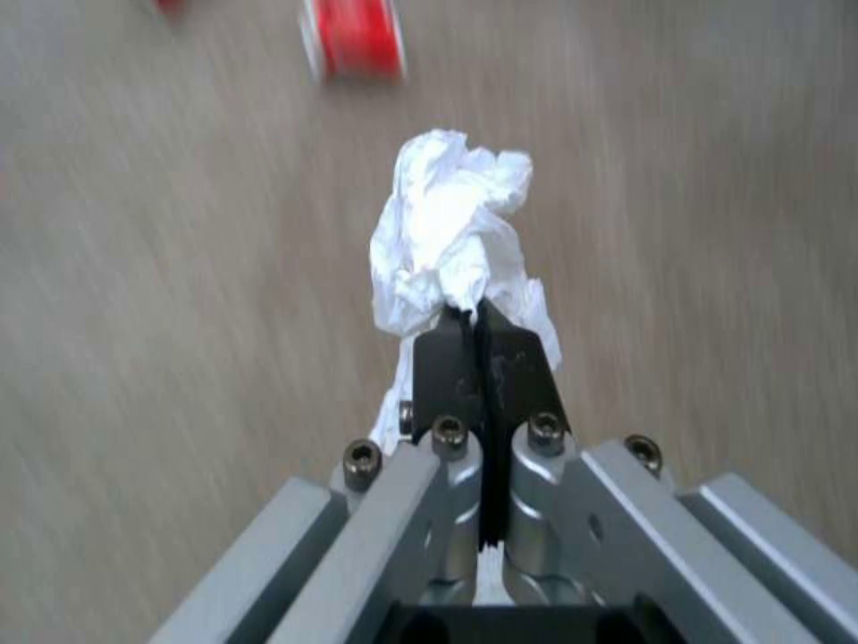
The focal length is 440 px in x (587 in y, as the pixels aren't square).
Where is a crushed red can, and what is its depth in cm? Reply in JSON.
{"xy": [353, 37], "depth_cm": 41.3}
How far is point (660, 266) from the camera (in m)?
0.323
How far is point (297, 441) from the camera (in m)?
0.266
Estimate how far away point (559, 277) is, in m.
0.320
